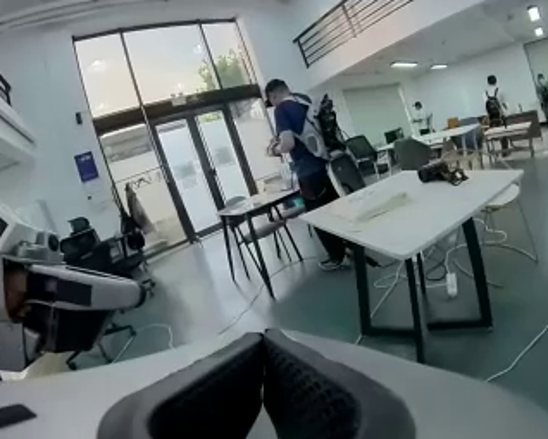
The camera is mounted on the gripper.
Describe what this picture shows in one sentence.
A bright, high-ceilinged workspace with tables, chairs and cords on the floor, where a person in a dark blue shirt stands near tall glass doors and a gripper's dark jaws show at the bottom.
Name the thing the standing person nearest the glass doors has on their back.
A backpack.
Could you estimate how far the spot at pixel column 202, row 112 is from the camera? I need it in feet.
Approx. 15.8 feet.
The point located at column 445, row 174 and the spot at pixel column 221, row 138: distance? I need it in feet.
Approx. 15.4 feet.
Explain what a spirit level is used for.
A spirit level is used to check whether a surface is perfectly horizontal or vertical.
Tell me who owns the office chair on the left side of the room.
I can't tell who owns the chair from a photo.
